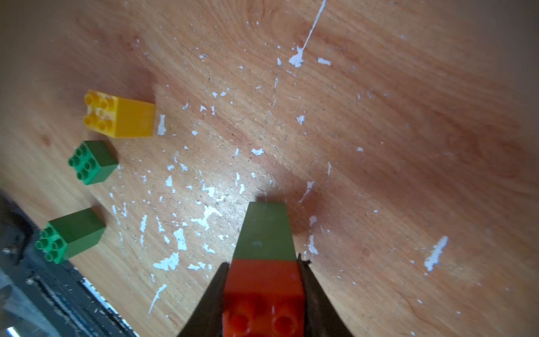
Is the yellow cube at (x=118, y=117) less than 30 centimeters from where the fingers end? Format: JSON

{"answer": true}

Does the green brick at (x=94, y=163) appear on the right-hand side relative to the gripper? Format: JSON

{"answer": false}

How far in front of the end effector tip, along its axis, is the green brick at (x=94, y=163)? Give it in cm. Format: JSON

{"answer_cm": 10.9}

